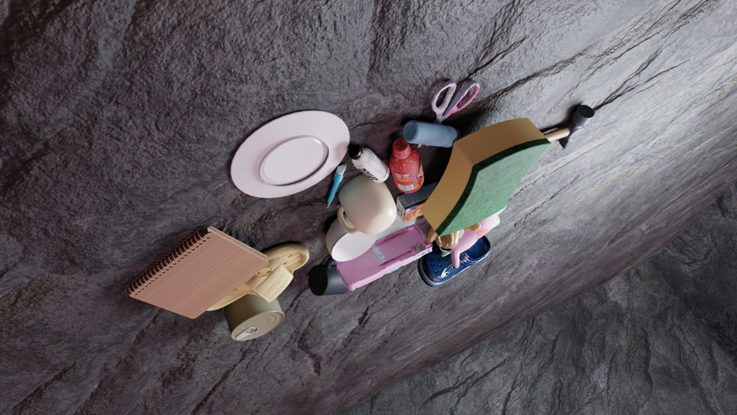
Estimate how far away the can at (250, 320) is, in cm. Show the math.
Edge pixels: (228, 329), (279, 304)
Real span ≈ 13.2 cm
Span in the image = √((279 - 228)² + (329 - 304)²) = 57 px
Focal length ≈ 530 px
Distance from the camera = focal length × real span / span in the image = 530 × 13.2 / 57 = 122.7 cm
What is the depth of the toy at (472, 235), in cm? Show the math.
Edge pixels: (503, 209), (452, 264)
Real span ≈ 18.9 cm
Span in the image = √((503 - 452)² + (264 - 209)²) = 75 px
Distance from the camera = focal length × real span / span in the image = 530 × 18.9 / 75 = 133.6 cm
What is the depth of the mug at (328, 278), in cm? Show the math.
Edge pixels: (327, 257), (343, 293)
Real span ≈ 9.6 cm
Span in the image = √((343 - 327)² + (293 - 257)²) = 39 px
Distance from the camera = focal length × real span / span in the image = 530 × 9.6 / 39 = 130.5 cm
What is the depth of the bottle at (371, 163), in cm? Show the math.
Edge pixels: (349, 146), (387, 179)
Real span ≈ 9.1 cm
Span in the image = √((387 - 349)² + (179 - 146)²) = 50 px
Distance from the camera = focal length × real span / span in the image = 530 × 9.1 / 50 = 96.5 cm
